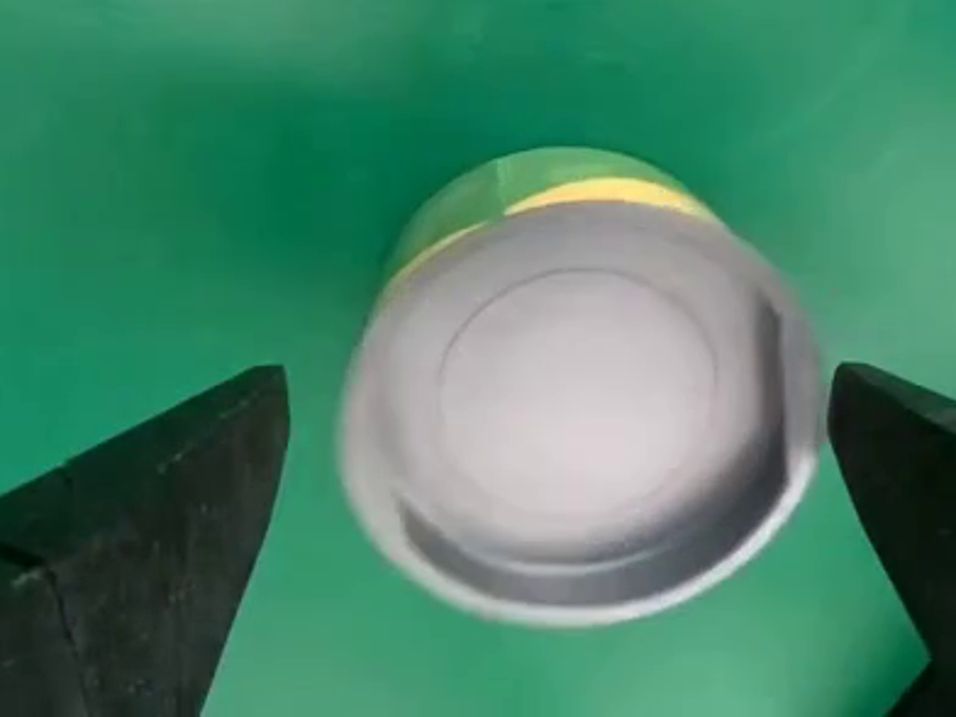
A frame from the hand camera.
The can is at a depth of 11.2 cm.
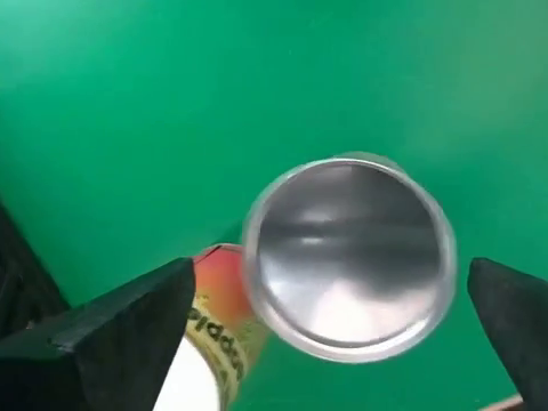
The can at (222, 344) is at a depth of 14.4 cm.
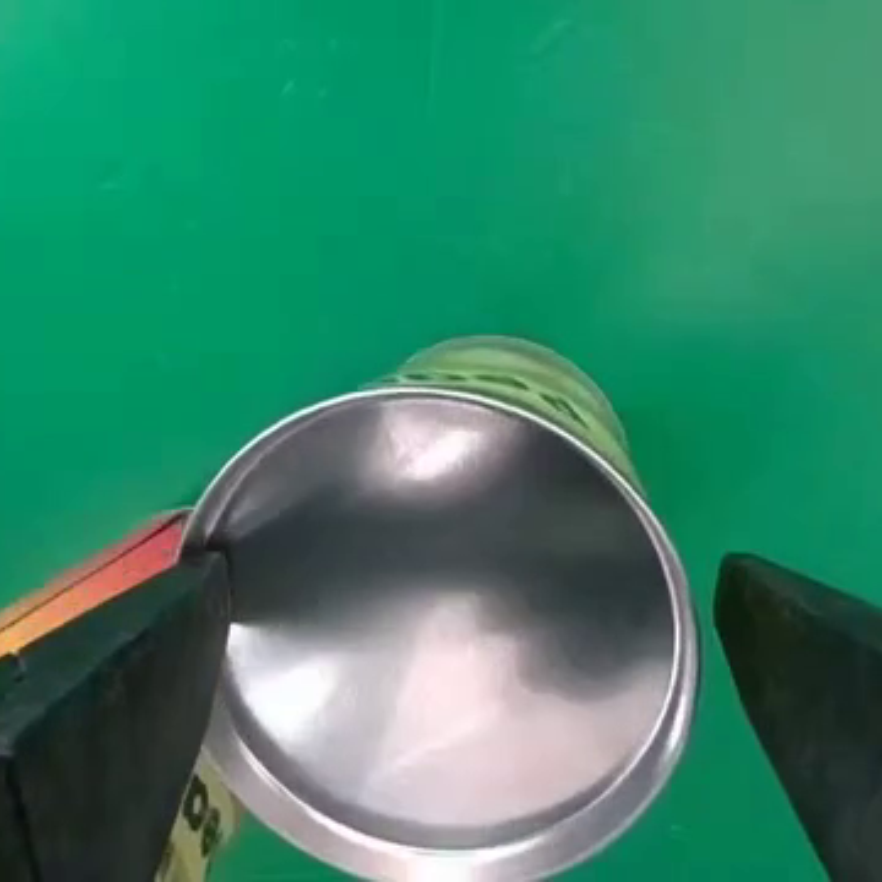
The can at (143, 552) is at a depth of 17.4 cm.
